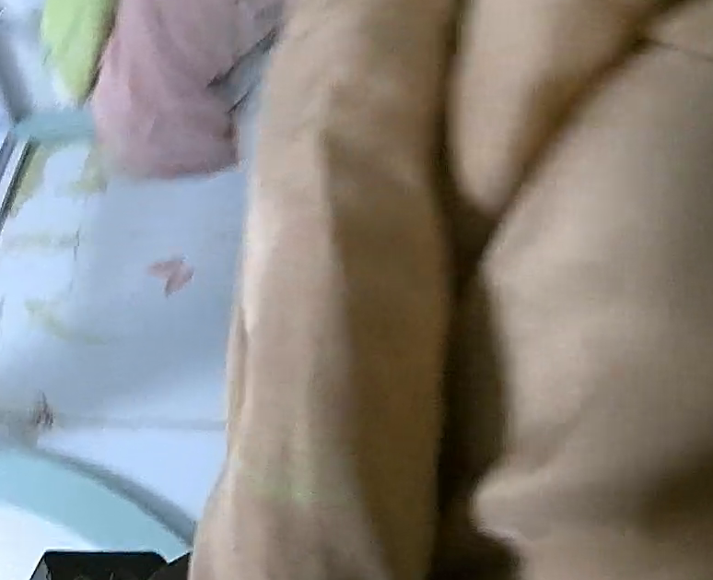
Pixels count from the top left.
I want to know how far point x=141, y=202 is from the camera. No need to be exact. 124 centimetres
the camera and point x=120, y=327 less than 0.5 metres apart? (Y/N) N
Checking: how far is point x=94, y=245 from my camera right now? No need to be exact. 118 centimetres
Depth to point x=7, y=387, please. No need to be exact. 100 centimetres
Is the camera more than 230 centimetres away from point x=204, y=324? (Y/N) N
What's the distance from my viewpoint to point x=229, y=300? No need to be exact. 114 centimetres
